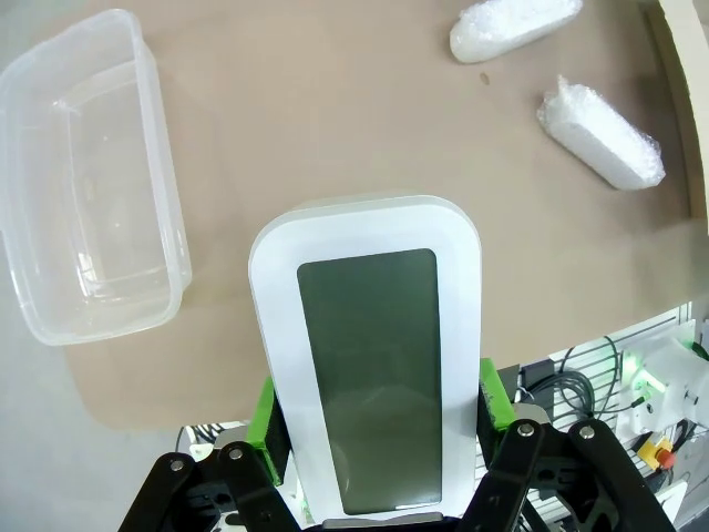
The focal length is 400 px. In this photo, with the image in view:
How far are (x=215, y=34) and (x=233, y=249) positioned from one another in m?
0.259

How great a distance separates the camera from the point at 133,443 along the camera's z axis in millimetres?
1384

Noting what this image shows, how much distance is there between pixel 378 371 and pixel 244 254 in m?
0.351

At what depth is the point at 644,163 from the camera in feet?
1.217

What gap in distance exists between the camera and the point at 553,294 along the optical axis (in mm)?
472

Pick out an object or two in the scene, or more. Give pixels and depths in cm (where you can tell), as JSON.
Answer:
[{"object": "clear tub", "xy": [78, 188]}, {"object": "grey-green screen", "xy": [371, 371], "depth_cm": 11.7}]

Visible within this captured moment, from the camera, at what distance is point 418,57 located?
0.417 m

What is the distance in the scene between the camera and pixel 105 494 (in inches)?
55.68

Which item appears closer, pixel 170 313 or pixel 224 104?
pixel 170 313

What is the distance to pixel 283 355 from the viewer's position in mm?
115

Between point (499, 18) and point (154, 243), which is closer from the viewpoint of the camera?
point (499, 18)

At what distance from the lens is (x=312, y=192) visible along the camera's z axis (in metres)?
0.434

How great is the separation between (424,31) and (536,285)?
339mm

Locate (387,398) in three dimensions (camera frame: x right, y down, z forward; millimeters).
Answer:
(10, 40, 120)

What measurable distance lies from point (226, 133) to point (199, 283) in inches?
6.82

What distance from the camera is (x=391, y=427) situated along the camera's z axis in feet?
0.405

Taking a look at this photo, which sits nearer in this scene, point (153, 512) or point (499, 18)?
point (153, 512)

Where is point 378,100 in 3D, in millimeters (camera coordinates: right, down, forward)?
(27, -191, 422)
